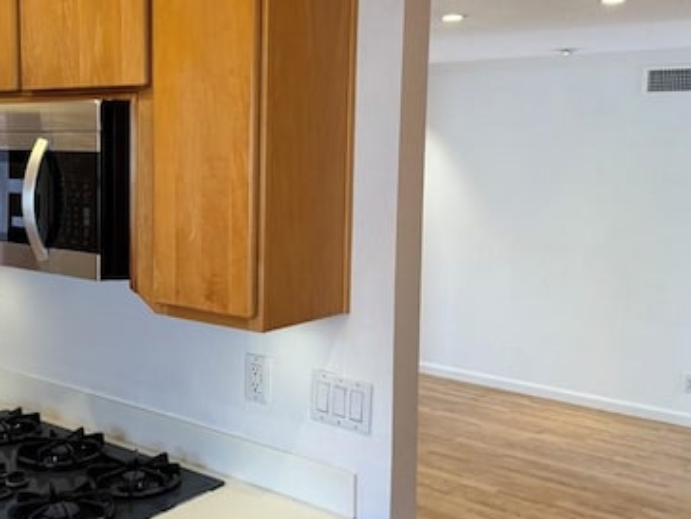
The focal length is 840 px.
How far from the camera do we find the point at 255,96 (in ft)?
5.07

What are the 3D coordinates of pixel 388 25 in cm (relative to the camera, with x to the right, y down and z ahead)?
(9, -49, 175)

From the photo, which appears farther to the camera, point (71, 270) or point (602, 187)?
point (602, 187)

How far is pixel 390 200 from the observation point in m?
1.80

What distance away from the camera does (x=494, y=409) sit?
587 cm

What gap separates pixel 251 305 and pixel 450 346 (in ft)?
16.8

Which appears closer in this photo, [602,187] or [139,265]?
[139,265]

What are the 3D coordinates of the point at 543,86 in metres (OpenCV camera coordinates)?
(1.35, -1.19, 5.93)

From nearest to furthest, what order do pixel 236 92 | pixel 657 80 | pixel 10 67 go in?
pixel 236 92, pixel 10 67, pixel 657 80

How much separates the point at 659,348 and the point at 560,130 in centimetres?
156

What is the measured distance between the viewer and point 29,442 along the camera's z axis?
2.21 metres

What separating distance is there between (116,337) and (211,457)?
0.45 meters

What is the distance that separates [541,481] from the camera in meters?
4.62

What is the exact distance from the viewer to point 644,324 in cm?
571

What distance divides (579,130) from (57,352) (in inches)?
169

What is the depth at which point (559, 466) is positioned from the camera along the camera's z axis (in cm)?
485

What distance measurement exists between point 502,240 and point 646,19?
1876 mm

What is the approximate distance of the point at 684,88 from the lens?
5.43 m

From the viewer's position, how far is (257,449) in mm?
2041

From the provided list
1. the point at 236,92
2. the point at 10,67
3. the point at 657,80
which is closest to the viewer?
the point at 236,92

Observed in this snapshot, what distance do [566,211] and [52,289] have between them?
13.9 ft

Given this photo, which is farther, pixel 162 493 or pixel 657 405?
pixel 657 405

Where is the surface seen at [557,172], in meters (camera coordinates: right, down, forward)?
(1.44, -0.60, 5.95)
